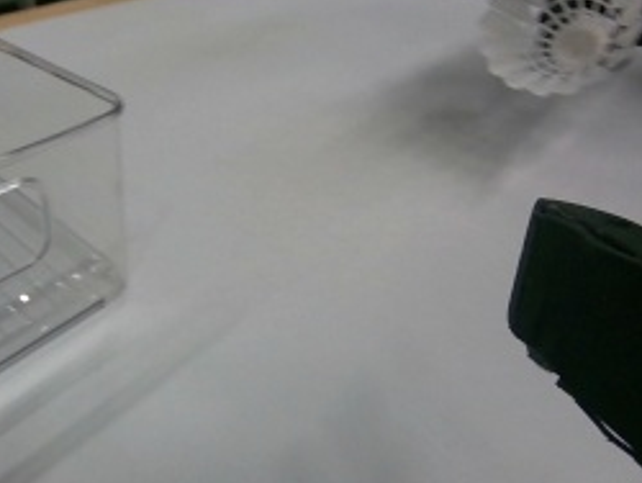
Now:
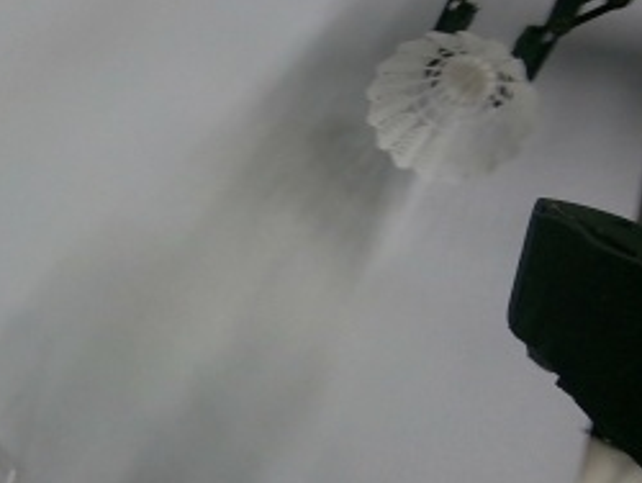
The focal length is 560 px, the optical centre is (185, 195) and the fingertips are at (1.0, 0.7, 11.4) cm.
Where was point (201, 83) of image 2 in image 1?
[325, 76]
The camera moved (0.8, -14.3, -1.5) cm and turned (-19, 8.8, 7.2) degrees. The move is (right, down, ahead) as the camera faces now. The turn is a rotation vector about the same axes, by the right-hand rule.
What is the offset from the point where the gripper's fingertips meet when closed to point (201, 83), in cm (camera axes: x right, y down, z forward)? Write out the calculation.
Match in image 1: (325, 76)
Lens distortion: small
With the camera's turn undone = (325, 76) rotated by (19, -8.8, -7.2) degrees = (219, -149)
Parallax in y = -149 - 83 = -232 px
Pixels from centre = -149 - 195 = -344 px
Depth = (focal length * move down - pixels from centre * move ahead) / parallax = (560 * (-14.3) - (-344) * (-1.5)) / (-232) = (-8008 - 516) / (-232) = -8524 / (-232) = 36.7 cm
Right of the camera = (x - centre x) * depth / focal length = (201 - 185) * 36.7 / 560 = 1.0 cm
Down from the camera = (y - centre y) * depth / focal length = (83 - 195) * 36.7 / 560 = -7.3 cm
From the fingertips = (right, down, depth) - fingertips = (1.0, -7.3, 36.7) - (1.0, 0.7, 11.4) = (0.0, -8.0, 25.3) cm
Between the fingers? no
